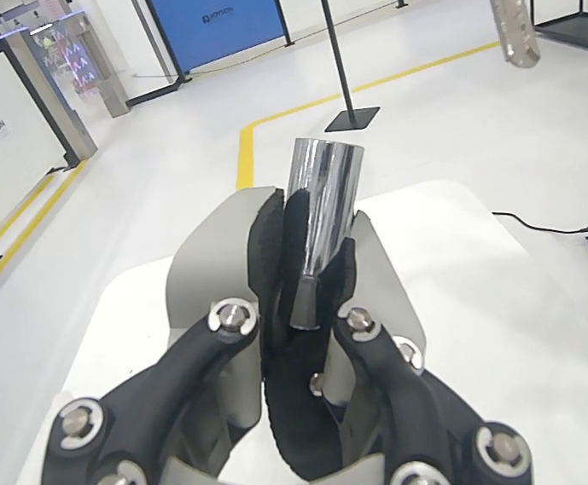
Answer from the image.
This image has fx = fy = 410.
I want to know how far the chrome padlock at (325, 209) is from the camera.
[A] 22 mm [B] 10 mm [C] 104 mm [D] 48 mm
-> [C] 104 mm
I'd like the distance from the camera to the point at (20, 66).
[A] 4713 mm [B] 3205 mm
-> [B] 3205 mm
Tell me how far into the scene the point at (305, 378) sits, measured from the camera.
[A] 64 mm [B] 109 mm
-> [B] 109 mm
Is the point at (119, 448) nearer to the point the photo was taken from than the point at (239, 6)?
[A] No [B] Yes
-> [B] Yes
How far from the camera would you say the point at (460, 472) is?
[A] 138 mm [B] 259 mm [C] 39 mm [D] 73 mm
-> [D] 73 mm
